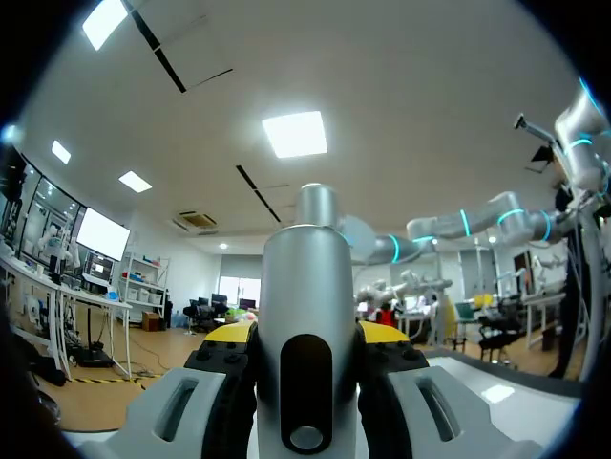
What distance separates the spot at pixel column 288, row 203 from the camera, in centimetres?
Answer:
around 335.4 cm
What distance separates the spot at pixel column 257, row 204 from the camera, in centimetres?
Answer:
around 337.1 cm
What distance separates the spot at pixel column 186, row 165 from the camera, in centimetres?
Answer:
around 230.6 cm
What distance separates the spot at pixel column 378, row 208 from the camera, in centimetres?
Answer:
around 340.6 cm
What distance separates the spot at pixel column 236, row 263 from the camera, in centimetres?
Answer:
around 561.5 cm
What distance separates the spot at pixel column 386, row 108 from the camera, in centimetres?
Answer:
around 156.1 cm
